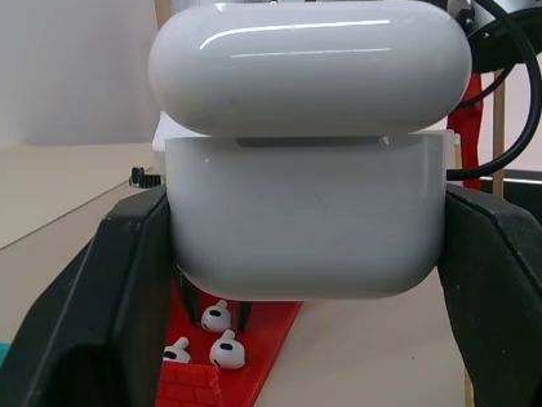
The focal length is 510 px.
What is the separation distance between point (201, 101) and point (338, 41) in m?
0.022

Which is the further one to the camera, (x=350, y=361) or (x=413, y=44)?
(x=350, y=361)

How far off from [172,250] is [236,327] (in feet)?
0.648

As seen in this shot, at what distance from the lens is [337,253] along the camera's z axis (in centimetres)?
8.7

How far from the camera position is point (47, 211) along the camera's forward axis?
1.737 ft

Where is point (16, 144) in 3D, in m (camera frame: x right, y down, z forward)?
(-0.462, -0.107, 0.894)

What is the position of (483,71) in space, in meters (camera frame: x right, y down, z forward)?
(0.144, -0.089, 0.341)

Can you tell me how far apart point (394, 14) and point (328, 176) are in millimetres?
27

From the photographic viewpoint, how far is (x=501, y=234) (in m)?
0.074

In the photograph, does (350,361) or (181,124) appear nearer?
(181,124)

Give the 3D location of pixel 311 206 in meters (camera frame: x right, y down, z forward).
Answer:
(0.007, 0.000, 0.086)

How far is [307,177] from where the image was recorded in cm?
8.6

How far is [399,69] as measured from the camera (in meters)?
0.073

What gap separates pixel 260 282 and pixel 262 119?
0.095 feet

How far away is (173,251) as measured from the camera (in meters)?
0.093

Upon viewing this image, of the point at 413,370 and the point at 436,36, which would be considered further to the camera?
the point at 413,370

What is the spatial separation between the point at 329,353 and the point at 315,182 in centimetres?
19.0

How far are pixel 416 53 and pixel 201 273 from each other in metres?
0.050

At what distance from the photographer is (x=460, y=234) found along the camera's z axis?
8.6 centimetres

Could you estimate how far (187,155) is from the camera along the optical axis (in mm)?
87

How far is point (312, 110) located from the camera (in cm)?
7.6
